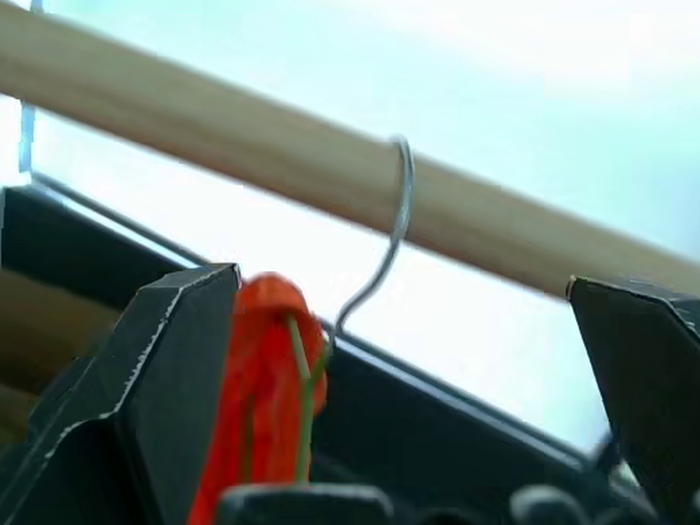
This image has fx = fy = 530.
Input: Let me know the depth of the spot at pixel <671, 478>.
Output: 7.4 cm
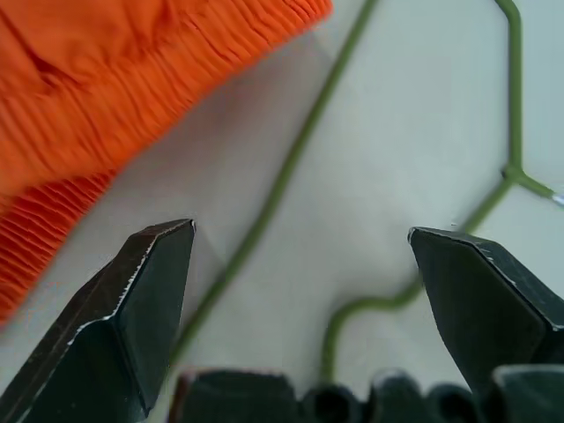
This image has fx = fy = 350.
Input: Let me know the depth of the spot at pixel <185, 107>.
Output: 9.1 cm
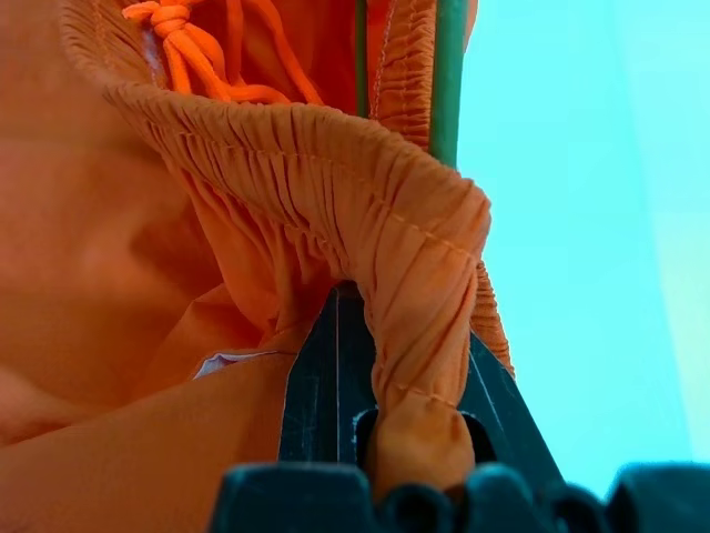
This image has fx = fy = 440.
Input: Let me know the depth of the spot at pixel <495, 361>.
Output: 6.5 cm
